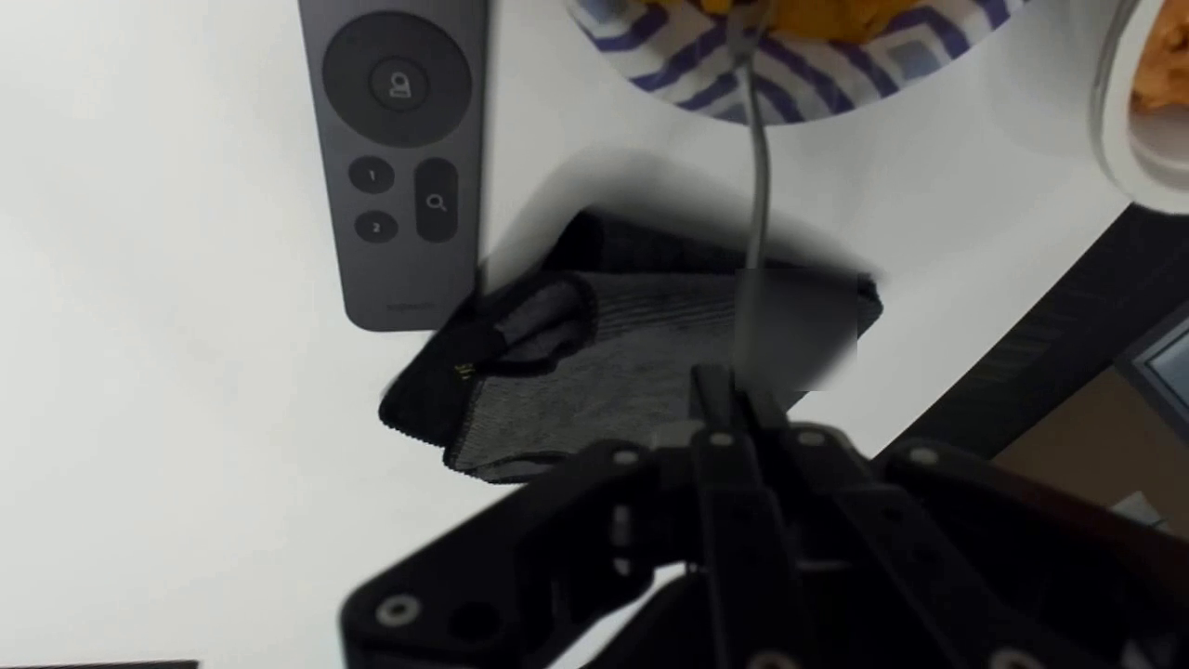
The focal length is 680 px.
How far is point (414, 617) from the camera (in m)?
0.084
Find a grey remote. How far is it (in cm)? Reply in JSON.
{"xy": [394, 49], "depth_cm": 18.0}
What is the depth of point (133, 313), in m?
0.236
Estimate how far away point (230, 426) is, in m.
0.286
